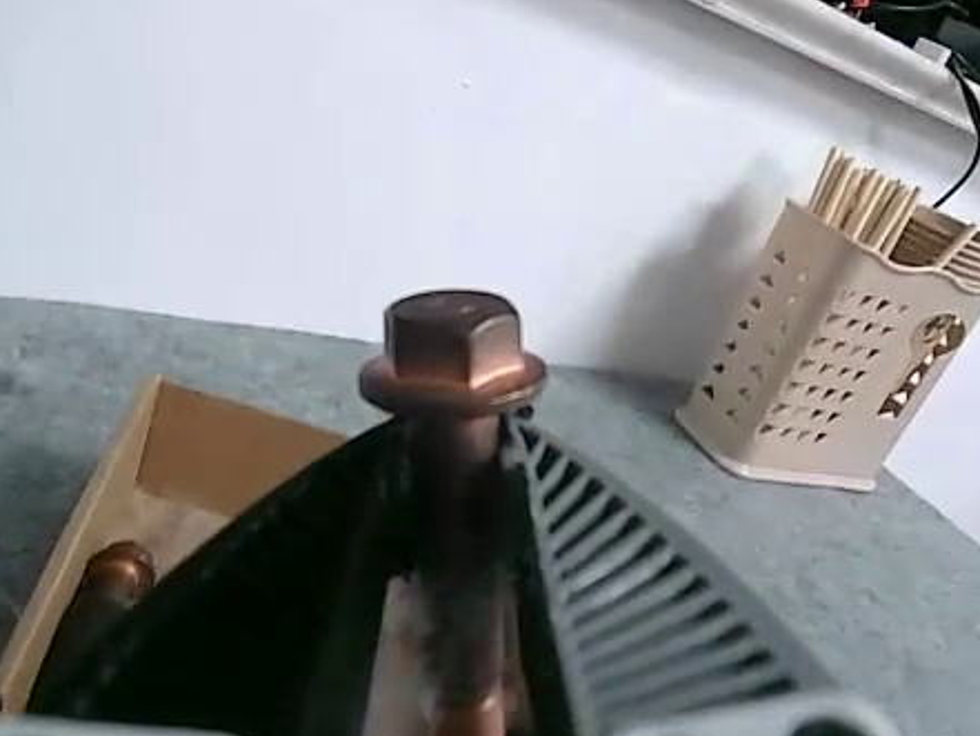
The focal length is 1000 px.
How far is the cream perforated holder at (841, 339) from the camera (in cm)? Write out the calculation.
Actual span ≈ 16.0 cm
Edges: (769, 479), (886, 257)
Span in pixels = sqrt((886 - 769)^2 + (479 - 257)^2) = 251 px
Depth = focal length * actual span / span in pixels = 1000 * 16.0 / 251 = 63.7 cm
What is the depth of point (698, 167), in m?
0.674
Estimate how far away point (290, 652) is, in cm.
9.0
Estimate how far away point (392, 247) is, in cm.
58.0
